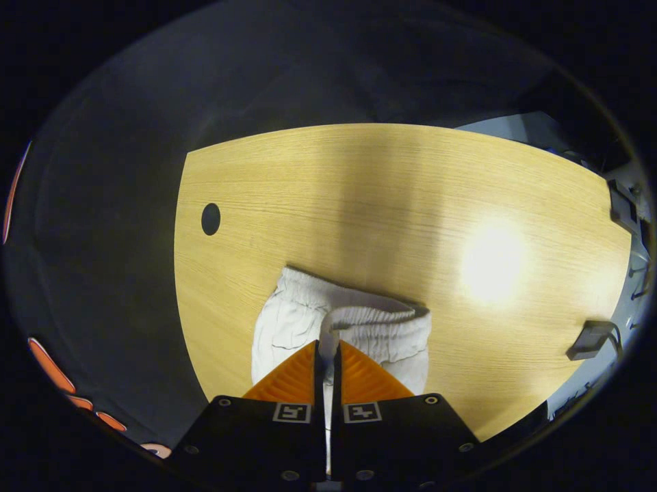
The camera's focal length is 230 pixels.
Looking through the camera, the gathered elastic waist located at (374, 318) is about sixteen centimetres away.
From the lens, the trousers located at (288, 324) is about twenty-three centimetres away.
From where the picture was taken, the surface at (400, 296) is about twenty centimetres away.
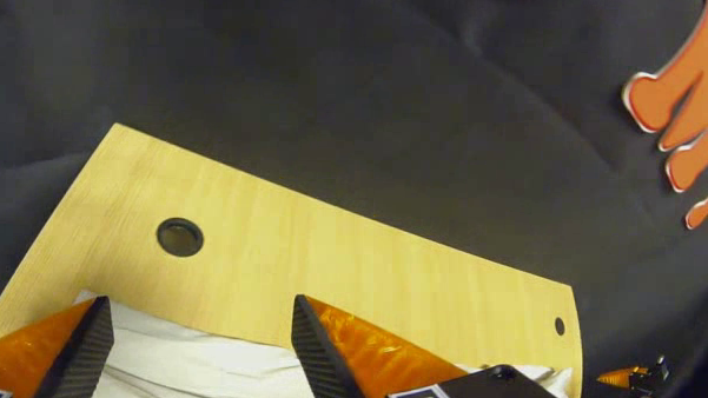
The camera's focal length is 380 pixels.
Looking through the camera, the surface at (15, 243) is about forty-four centimetres away.
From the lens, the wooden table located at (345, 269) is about fifty-six centimetres away.
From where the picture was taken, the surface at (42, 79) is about thirty-one centimetres away.
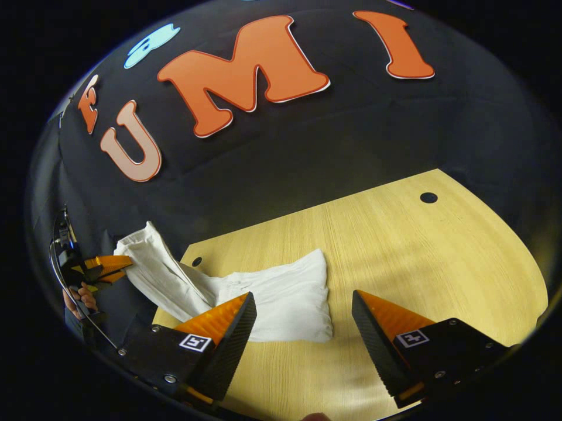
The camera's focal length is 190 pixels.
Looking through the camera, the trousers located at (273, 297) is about thirty-six centimetres away.
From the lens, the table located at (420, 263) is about twenty-eight centimetres away.
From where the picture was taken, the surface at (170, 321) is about forty-five centimetres away.
